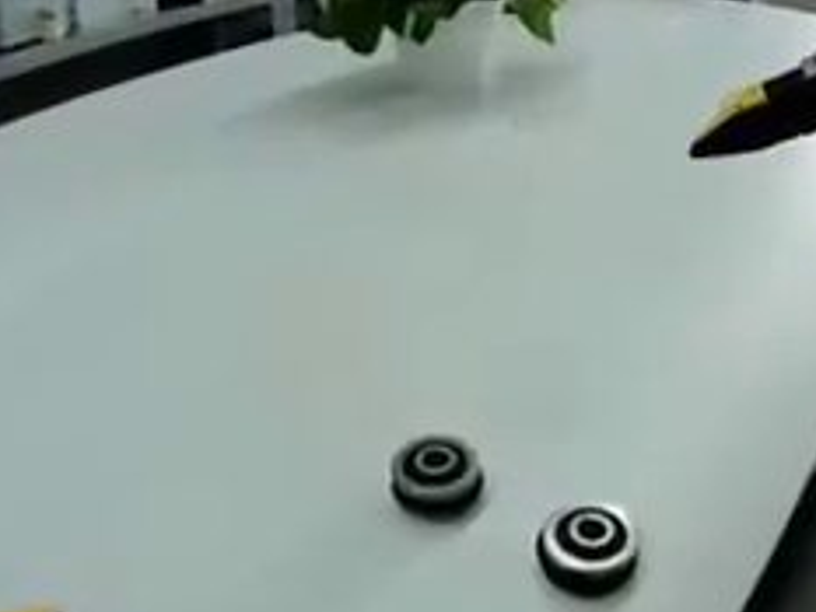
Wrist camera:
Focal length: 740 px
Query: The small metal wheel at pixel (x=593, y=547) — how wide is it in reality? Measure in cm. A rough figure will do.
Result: 4
